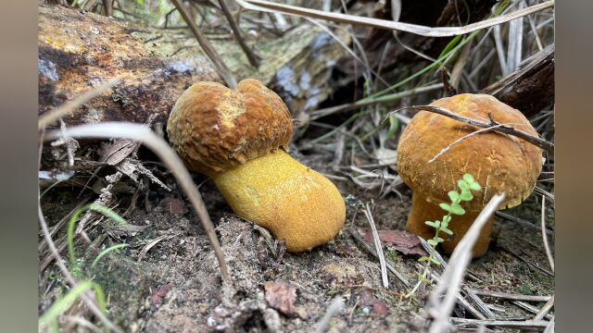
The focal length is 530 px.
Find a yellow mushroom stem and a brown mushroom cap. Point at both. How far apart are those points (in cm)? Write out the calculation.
Yellow mushroom stem: pixel (284, 199), depth ≈ 18.7 cm
Brown mushroom cap: pixel (468, 153), depth ≈ 17.8 cm
Gap across the image ≈ 6.4 cm
Depth gap = 18.7 - 17.8 = 0.9 cm
Straight-line distance = √(gap across the image² + depth gap²) = √(6.4² + 0.9²) = 6.5 cm
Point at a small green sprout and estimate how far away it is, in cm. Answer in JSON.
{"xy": [445, 223], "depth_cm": 17.0}
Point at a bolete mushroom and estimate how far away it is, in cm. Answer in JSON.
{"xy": [256, 160], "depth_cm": 19.2}
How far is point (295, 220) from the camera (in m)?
0.185
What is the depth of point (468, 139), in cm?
17.9
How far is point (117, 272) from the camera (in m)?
0.165
